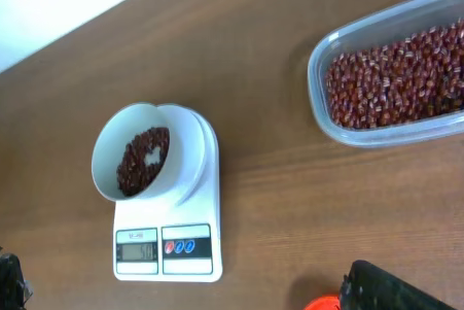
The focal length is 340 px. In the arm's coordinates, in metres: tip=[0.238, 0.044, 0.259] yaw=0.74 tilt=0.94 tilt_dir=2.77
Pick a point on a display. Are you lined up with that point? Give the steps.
Display: at (136, 251)
Spot straight below the gripper: (340, 283)
Gap right in the picture: about -0.232 m
Gap up in the picture: about 0.037 m
Picture right, in the arm's axes = (cos(yaw), sin(yaw)) = (cos(0.74), sin(0.74)) = (0.738, 0.674)
Picture up, in the arm's axes = (-sin(yaw), cos(yaw)) = (-0.674, 0.738)
Move = gap right * picture right + gap up * picture up = -0.232 * (0.738, 0.674) + 0.037 * (-0.674, 0.738) = (-0.196, -0.129) m
Target = tip + move = (0.238, 0.044) + (-0.196, -0.129) = (0.042, -0.085) m
Distance to move = sqrt((-0.196)^2 + (-0.129)^2) = 0.235 m
Lined up (within 0.02 m)? 0.235 >= 0.02, so no
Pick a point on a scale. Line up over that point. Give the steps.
Scale: at (166, 228)
Spot straight below the gripper: (340, 283)
Gap right in the picture: about -0.184 m
Gap up in the picture: about 0.062 m
Picture right, in the arm's axes = (cos(yaw), sin(yaw)) = (cos(0.74), sin(0.74)) = (0.738, 0.674)
Picture up, in the arm's axes = (-sin(yaw), cos(yaw)) = (-0.674, 0.738)
Move = gap right * picture right + gap up * picture up = -0.184 * (0.738, 0.674) + 0.062 * (-0.674, 0.738) = (-0.178, -0.078) m
Target = tip + move = (0.238, 0.044) + (-0.178, -0.078) = (0.060, -0.034) m
Distance to move = sqrt((-0.178)^2 + (-0.078)^2) = 0.194 m
Lined up before the move (within 0.02 m)? 0.194 >= 0.02, so no
